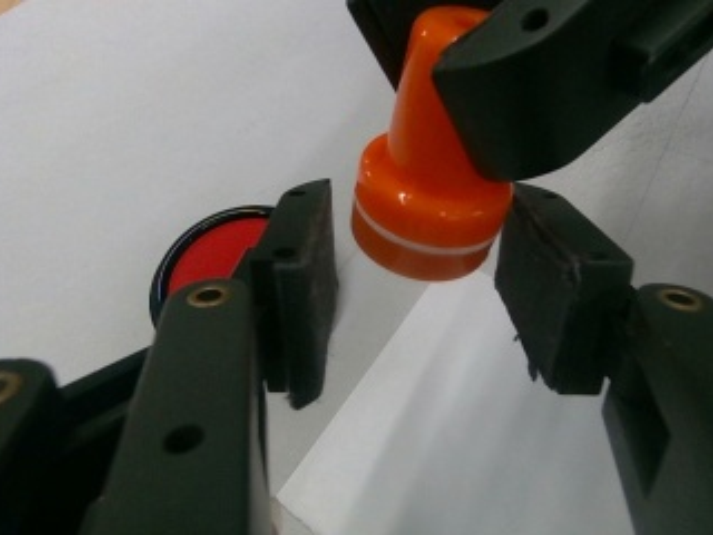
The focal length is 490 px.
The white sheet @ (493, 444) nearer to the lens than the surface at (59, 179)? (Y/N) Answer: Y
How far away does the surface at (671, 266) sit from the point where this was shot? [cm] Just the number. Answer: 18.1
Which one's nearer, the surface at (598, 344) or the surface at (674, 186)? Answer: surface at (598, 344)
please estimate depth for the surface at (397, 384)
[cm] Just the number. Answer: 16.8
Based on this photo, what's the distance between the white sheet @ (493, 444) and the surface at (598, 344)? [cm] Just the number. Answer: 8.8
